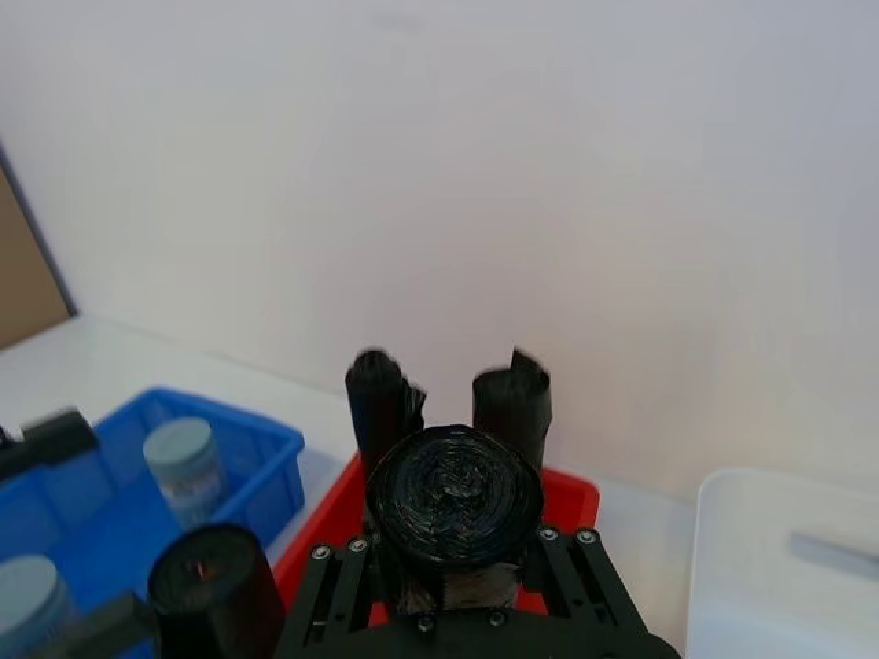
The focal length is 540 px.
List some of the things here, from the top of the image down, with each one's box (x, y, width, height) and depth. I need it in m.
blue plastic basket: [0, 389, 304, 223]; 0.447 m
plastic jar: [143, 417, 85, 113]; 0.395 m
red plastic bin: [275, 456, 325, 156]; 0.376 m
plastic jar: [0, 555, 76, 104]; 0.296 m

